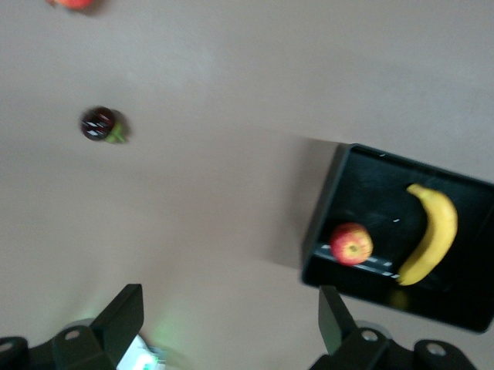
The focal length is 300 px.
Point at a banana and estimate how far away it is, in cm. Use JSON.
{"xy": [436, 242], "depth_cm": 50.9}
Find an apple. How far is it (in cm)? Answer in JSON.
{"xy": [350, 242], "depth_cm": 49.8}
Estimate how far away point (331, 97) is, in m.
0.505
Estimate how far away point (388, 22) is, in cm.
47.0
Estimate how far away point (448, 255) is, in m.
0.557
